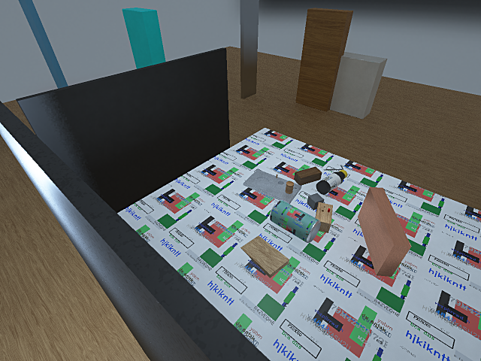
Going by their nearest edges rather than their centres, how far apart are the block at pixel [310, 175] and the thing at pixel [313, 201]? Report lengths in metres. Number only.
0.078

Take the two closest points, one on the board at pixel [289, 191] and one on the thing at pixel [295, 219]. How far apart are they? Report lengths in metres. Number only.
0.045

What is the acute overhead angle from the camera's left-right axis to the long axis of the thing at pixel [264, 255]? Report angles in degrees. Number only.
51

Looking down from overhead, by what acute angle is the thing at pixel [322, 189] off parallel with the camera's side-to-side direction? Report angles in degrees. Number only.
39

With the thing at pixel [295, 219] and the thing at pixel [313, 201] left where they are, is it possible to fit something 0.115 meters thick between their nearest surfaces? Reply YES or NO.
NO

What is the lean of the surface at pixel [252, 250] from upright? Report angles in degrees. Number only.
82

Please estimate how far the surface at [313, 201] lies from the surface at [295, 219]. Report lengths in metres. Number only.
0.127

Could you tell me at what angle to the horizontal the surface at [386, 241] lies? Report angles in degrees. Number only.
90

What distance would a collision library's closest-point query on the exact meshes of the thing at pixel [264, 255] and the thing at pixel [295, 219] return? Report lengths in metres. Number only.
0.053

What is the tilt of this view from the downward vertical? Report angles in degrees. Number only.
51

